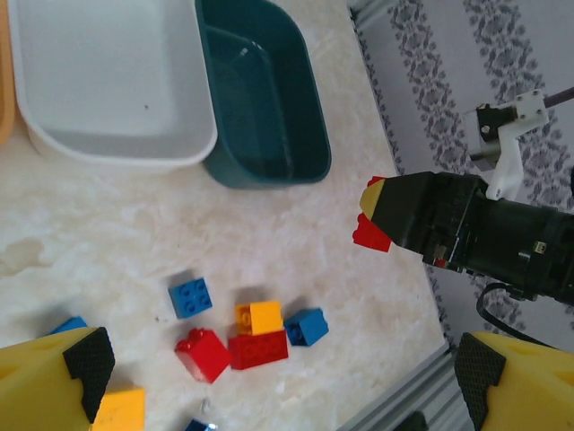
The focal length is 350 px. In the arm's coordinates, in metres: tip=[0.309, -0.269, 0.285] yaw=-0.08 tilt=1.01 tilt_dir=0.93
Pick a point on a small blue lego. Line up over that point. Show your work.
Small blue lego: at (306, 328)
Going straight down, the gripper lands at: (74, 344)
Offset right in the picture: about 0.227 m
Offset up in the picture: about 0.019 m
Picture right, in the arm's axes = (cos(yaw), sin(yaw)) = (cos(-0.08), sin(-0.08)) = (0.997, -0.080)
Picture up, in the arm's axes = (-sin(yaw), cos(yaw)) = (0.080, 0.997)
Move = offset right * picture right + offset up * picture up = 0.227 * (0.997, -0.080) + 0.019 * (0.080, 0.997) = (0.228, 0.001) m
Target = tip + move = (0.309, -0.269) + (0.228, 0.001) = (0.537, -0.268) m
Distance to move = sqrt(0.228^2 + 0.001^2) = 0.228 m
Lined up before the move (within 0.02 m)? 0.228 >= 0.02, so no
